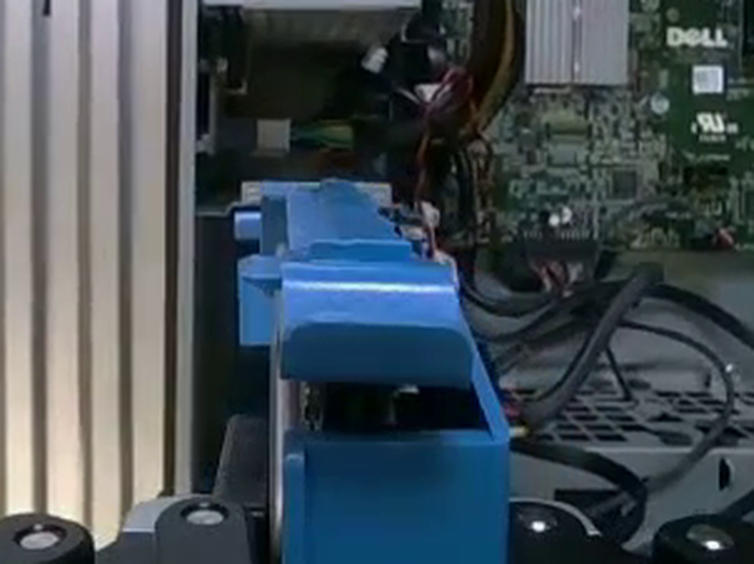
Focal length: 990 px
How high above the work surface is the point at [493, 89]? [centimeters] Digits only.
8

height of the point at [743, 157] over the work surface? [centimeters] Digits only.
2

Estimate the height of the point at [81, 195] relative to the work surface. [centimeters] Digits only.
0

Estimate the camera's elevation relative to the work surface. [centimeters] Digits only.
45

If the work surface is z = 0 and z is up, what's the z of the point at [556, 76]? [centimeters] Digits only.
3

